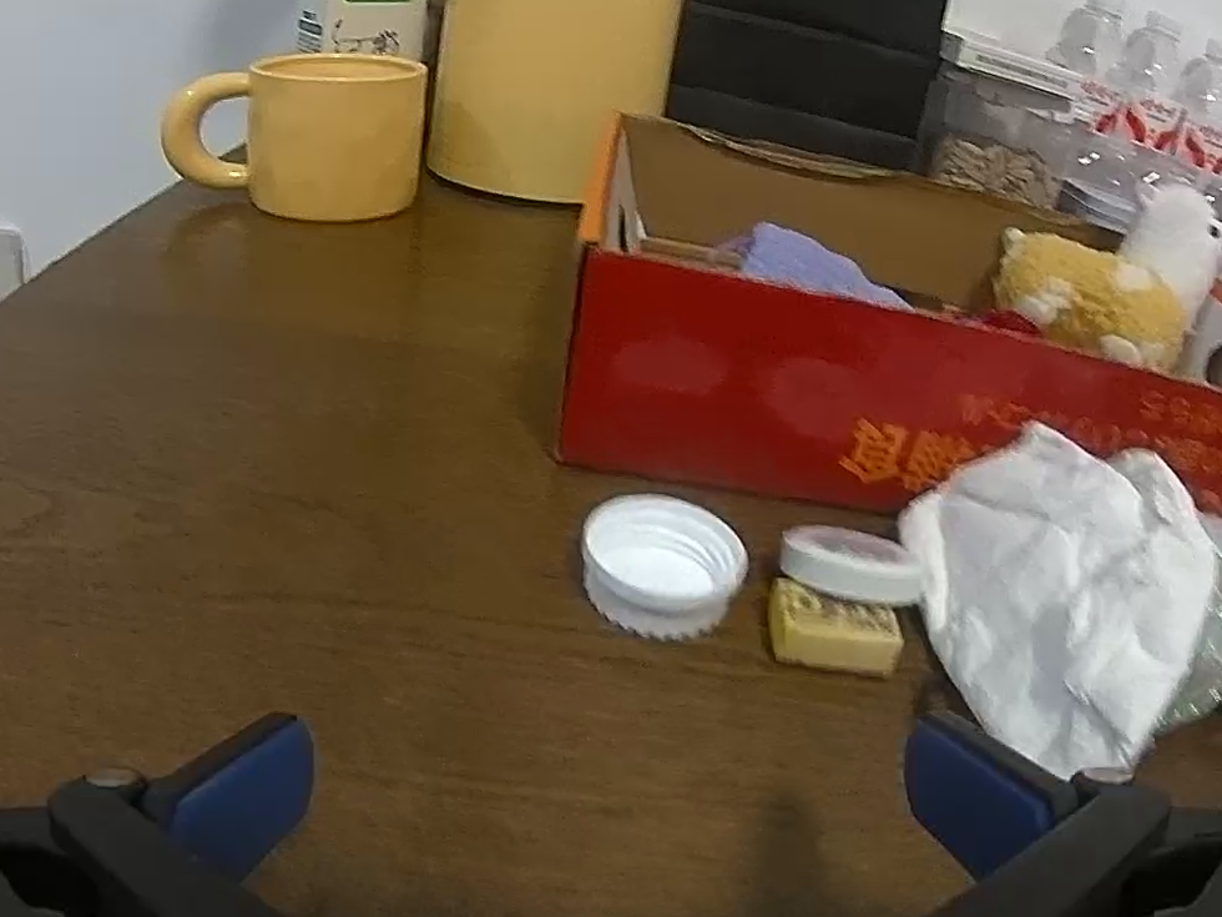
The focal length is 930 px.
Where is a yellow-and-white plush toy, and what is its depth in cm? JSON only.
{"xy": [1125, 307], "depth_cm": 39.4}
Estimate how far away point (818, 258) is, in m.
0.383
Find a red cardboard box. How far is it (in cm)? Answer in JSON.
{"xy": [702, 374], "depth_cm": 26.6}
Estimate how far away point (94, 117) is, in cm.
74.1
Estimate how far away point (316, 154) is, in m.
0.431
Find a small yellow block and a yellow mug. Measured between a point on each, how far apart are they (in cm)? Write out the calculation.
Small yellow block: at (819, 634), depth: about 22.2 cm
Yellow mug: at (336, 121), depth: about 42.4 cm
Offset in the image plane: about 28.8 cm
Depth offset = 42.4 - 22.2 = 20.2 cm
Total distance = sqrt(offset in the image plane^2 + depth offset^2) = sqrt(28.8^2 + 20.2^2) = 35.2 cm
